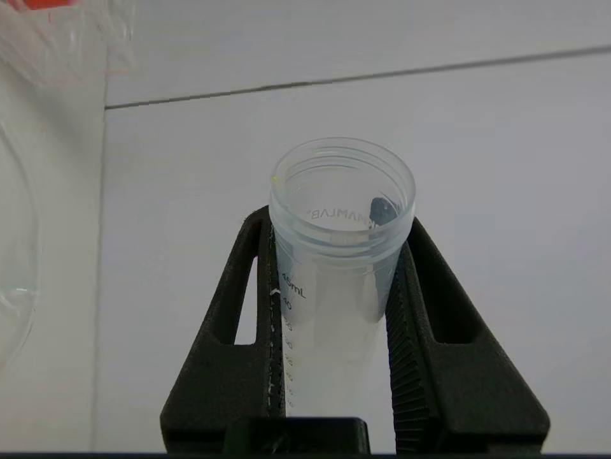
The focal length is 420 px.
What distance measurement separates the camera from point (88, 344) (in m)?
0.320

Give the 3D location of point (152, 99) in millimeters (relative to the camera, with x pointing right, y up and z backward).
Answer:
(-146, 123, -390)

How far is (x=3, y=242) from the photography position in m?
0.242

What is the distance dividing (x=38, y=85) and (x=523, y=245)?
0.387 metres

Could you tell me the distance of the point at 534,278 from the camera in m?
0.328

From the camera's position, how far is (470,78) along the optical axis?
0.371 meters

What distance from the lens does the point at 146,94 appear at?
393 mm

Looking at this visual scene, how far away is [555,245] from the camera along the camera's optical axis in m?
0.333

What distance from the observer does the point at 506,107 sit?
0.362 meters

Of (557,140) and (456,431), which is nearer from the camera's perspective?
(456,431)

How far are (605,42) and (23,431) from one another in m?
0.527

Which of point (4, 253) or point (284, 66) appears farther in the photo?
point (284, 66)

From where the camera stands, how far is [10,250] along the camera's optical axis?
0.806ft

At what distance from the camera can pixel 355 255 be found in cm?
12.5

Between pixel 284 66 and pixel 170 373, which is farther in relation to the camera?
pixel 284 66

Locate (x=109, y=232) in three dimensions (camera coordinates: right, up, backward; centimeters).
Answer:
(-17.2, -0.3, -35.8)

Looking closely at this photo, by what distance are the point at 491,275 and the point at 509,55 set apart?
19.8 centimetres

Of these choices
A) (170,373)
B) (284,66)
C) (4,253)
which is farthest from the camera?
(284,66)

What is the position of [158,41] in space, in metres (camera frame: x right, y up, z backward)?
(-0.145, 0.186, -0.407)

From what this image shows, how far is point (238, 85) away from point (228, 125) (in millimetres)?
41

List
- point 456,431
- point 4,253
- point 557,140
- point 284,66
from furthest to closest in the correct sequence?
point 284,66
point 557,140
point 4,253
point 456,431

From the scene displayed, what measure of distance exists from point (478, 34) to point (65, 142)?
366mm

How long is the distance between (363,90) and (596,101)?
0.642 ft
